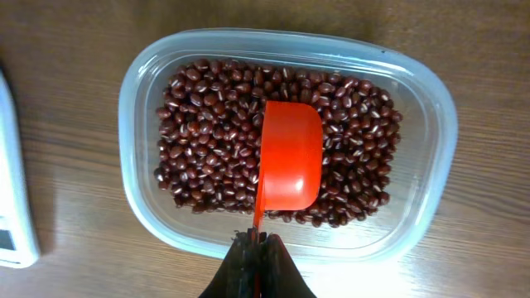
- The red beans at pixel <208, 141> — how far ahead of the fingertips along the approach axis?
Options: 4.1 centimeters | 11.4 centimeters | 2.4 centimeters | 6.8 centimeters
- 6.8 centimeters
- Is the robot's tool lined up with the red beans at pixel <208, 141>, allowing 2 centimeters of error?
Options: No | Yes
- No
